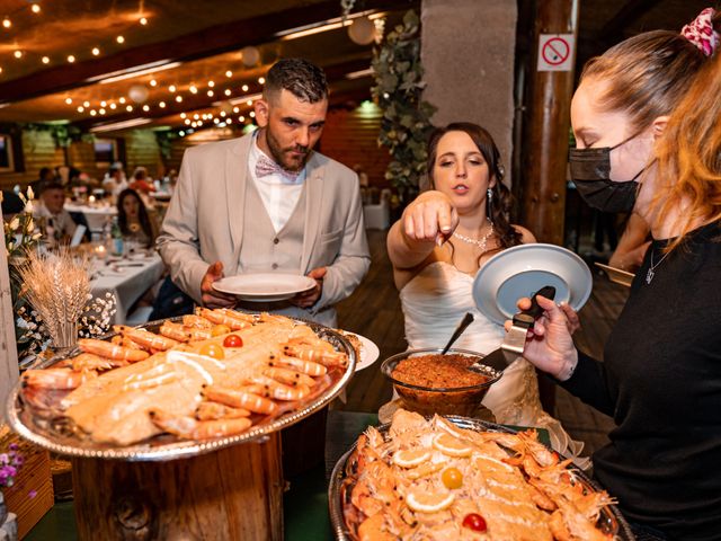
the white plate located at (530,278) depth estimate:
1.9 m.
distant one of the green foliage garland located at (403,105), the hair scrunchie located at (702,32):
The green foliage garland.
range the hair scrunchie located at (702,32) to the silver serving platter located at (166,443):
1.2 m.
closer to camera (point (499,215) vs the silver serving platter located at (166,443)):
The silver serving platter located at (166,443).
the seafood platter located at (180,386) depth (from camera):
1.3 m.
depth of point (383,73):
4.2 m.
